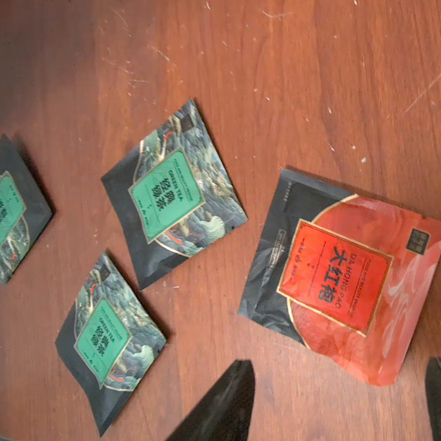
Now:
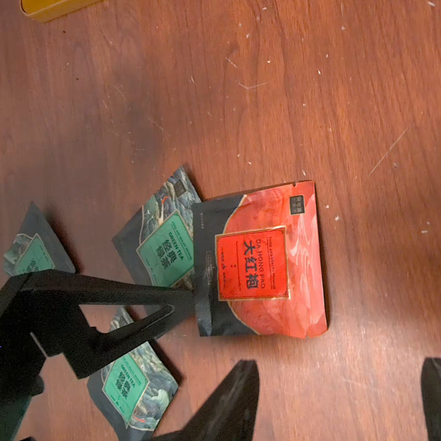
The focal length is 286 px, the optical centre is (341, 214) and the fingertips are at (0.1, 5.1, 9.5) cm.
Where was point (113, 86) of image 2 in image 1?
[112, 10]
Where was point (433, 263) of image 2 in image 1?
out of view
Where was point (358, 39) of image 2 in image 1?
out of view
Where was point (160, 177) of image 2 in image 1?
[161, 111]
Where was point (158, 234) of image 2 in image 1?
[156, 173]
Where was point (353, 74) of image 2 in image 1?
[394, 6]
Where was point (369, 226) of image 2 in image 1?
[399, 168]
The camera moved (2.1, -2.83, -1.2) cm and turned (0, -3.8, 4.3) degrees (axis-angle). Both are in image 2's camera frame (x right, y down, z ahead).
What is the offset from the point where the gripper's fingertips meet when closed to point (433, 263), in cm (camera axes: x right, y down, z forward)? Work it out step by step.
Same point in image 1: out of view, so can't triangulate
Depth by eye ≈ 13.5 cm
Right of the camera = (x − centre x) × depth / focal length = (433 − 341) × 13.5 / 286 = 4.3 cm
Down from the camera = (y − centre y) × depth / focal length = (263 − 214) × 13.5 / 286 = 2.3 cm
From the fingertips = (right, down, depth) − fingertips = (4.3, 2.3, 13.5) − (0.1, 5.1, 9.5) = (4.2, -2.8, 4.0) cm
Is that point where the fingertips would close? no
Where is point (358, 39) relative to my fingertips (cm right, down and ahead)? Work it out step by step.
Same point in image 1: out of view, so can't triangulate
Depth by eye ≈ 14.6 cm
Right of the camera ≈ 0.9 cm
Down from the camera ≈ -8.3 cm
From the fingertips = (right, down, depth) − fingertips = (0.9, -8.3, 14.6) − (0.1, 5.1, 9.5) = (0.8, -13.4, 5.1) cm
Is that point where the fingertips would close? no
